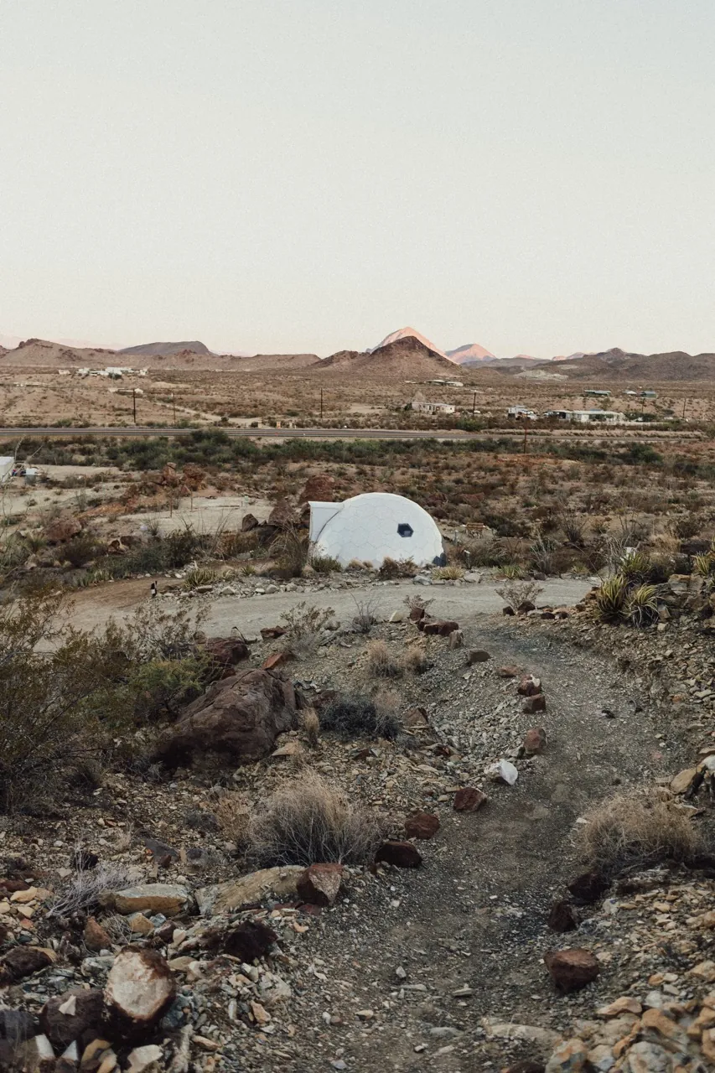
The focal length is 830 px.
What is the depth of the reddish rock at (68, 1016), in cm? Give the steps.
Edges: (40, 1020), (102, 1020)
Actual size ~ 28.8 cm
Size in pixels = 102 - 40 = 62 px
Depth = focal length * actual size / size in pixels = 830 * 28.8 / 62 = 385.5 cm
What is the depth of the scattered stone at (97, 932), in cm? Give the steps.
Edges: (93, 917), (93, 951)
Actual size ~ 19.6 cm
Size in pixels = 951 - 917 = 34 px
Depth = focal length * actual size / size in pixels = 830 * 19.6 / 34 = 478.5 cm
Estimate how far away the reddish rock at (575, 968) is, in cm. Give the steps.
Edges: (545, 965), (599, 965)
Actual size ~ 30.0 cm
Size in pixels = 599 - 545 = 54 px
Depth = focal length * actual size / size in pixels = 830 * 30.0 / 54 = 461.1 cm
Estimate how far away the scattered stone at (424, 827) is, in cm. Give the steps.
Edges: (404, 825), (440, 825)
Actual size ~ 30.4 cm
Size in pixels = 440 - 404 = 36 px
Depth = focal length * actual size / size in pixels = 830 * 30.4 / 36 = 700.9 cm
